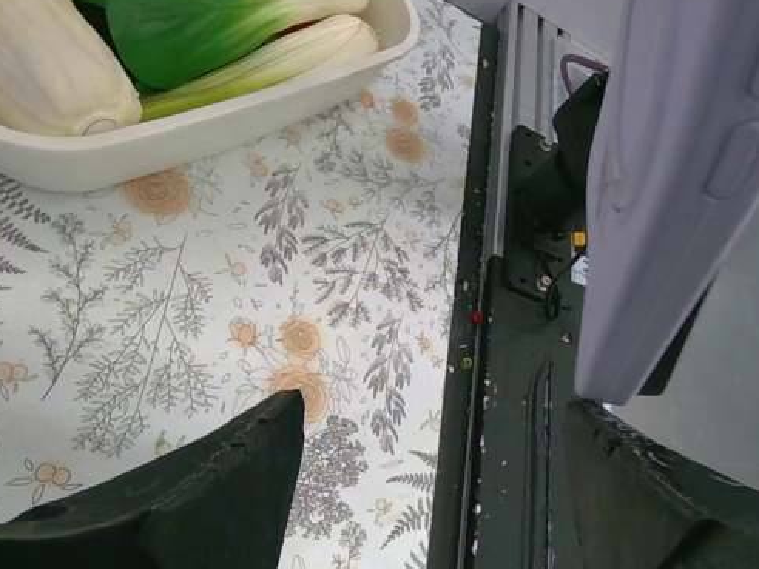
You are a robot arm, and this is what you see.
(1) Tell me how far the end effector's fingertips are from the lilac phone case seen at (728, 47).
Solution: 109 mm
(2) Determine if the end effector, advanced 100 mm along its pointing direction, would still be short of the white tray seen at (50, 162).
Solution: Yes
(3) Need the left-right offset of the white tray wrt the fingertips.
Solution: 207 mm left
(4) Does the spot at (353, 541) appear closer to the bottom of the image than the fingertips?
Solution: Yes
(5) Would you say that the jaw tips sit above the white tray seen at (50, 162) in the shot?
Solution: No
